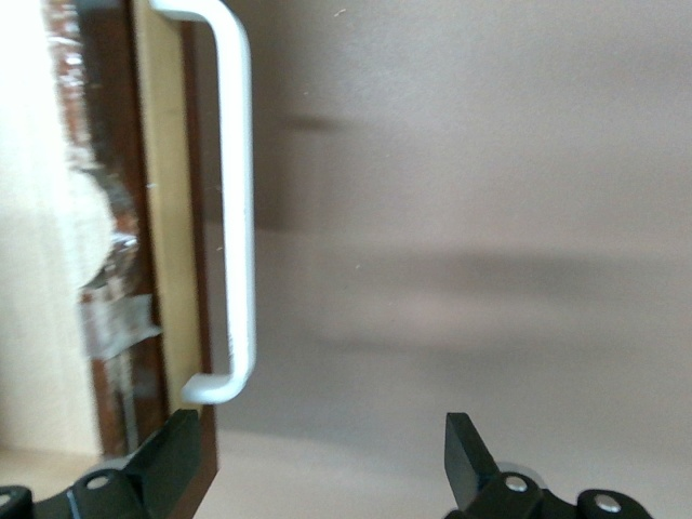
Describe the move, relative to the hand, that would put the fingertips at the white handle. Round it. Write numbers in words.
Answer: Left by five centimetres / up by zero centimetres / forward by two centimetres.
